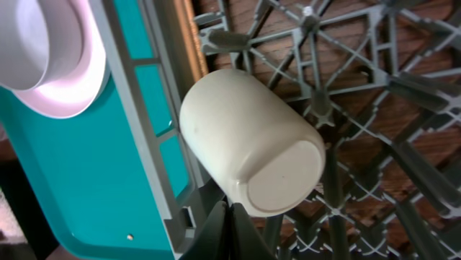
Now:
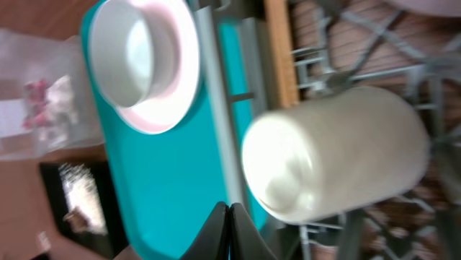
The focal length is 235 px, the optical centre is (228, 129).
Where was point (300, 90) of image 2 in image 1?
[206, 57]
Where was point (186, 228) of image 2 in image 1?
[120, 213]
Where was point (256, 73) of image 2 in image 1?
[158, 39]
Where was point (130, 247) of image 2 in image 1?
[60, 247]
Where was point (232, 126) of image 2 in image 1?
[134, 89]
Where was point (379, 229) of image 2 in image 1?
hidden
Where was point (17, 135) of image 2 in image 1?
out of view
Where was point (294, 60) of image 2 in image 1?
[198, 28]
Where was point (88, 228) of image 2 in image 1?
[5, 240]
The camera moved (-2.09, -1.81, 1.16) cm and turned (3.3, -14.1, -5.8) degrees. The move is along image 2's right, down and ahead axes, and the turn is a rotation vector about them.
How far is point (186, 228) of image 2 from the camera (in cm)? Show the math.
Match in image 1: (120, 213)
Lens distortion: small
With the camera's turn undone = (120, 213) rotated by (-3.3, 14.1, 5.8) degrees = (175, 213)
Parallax in y = 213 - 228 = -15 px
Pixels from centre = 213 - 129 = 84 px
Depth = (focal length * move down - pixels from centre * move ahead) / parallax = (235 * (-1.81) - 84 * 1.16) / (-15) = (-425.35 - 97.44) / (-15) = -522.79 / (-15) = 34.9 cm
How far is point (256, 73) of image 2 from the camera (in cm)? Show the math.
Match in image 1: (158, 39)
Lens distortion: small
With the camera's turn undone = (158, 39) rotated by (-3.3, 14.1, 5.8) degrees = (227, 54)
Parallax in x = 227 - 256 = -29 px
Pixels from centre = 227 - 228 = -1 px
Depth = (focal length * move right - pixels from centre * move ahead) / parallax = (235 * (-2.09) - (-1) * 1.16) / (-29) = (-491.15 - (-1.16)) / (-29) = -489.99 / (-29) = 16.9 cm
